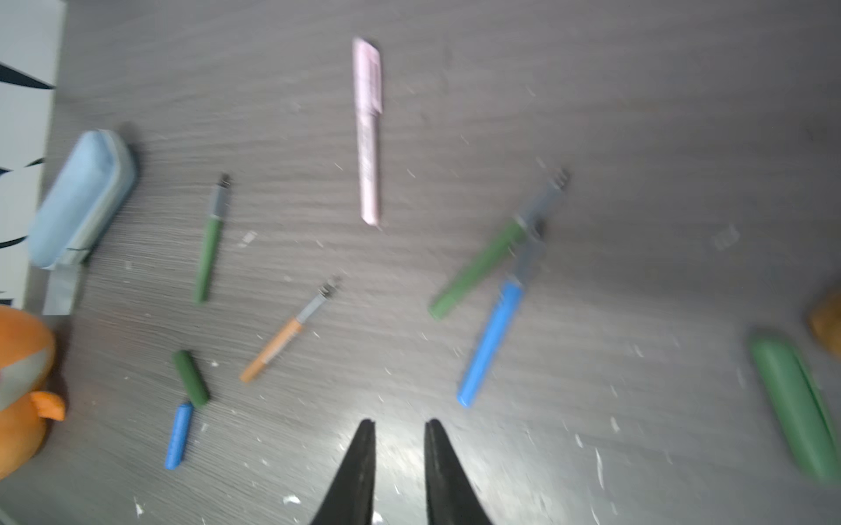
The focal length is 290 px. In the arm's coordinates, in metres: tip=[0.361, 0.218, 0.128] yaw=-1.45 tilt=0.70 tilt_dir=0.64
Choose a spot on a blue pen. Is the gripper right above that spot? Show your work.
Blue pen: at (491, 345)
Spot straight below the gripper: (469, 369)
Gap right in the picture ≈ 0.014 m
Gap up in the picture ≈ 0.015 m
Picture right, in the arm's axes = (cos(yaw), sin(yaw)) = (cos(-1.45), sin(-1.45)) = (0.121, -0.993)
Picture up, in the arm's axes = (-sin(yaw), cos(yaw)) = (0.993, 0.121)
Move = gap right · picture right + gap up · picture up = 0.014 · (0.121, -0.993) + 0.015 · (0.993, 0.121) = (0.017, -0.012) m
New position = tip + move = (0.361, 0.218) + (0.017, -0.012) = (0.378, 0.206) m
Length of the move = √(0.017² + (-0.012)²) = 0.021 m
Lined up (within 0.02 m)? 0.021 ≥ 0.02, so no
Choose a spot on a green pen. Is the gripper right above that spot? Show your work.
Green pen: at (478, 268)
Spot straight below the gripper: (469, 369)
Gap right in the picture ≈ 0.007 m
Gap up in the picture ≈ 0.063 m
Picture right, in the arm's axes = (cos(yaw), sin(yaw)) = (cos(-1.45), sin(-1.45)) = (0.121, -0.993)
Picture up, in the arm's axes = (-sin(yaw), cos(yaw)) = (0.993, 0.121)
Move = gap right · picture right + gap up · picture up = 0.007 · (0.121, -0.993) + 0.063 · (0.993, 0.121) = (0.063, 0.001) m
New position = tip + move = (0.361, 0.218) + (0.063, 0.001) = (0.424, 0.219) m
Length of the move = √(0.063² + 0.001²) = 0.063 m
Lined up (within 0.02 m)? 0.063 ≥ 0.02, so no
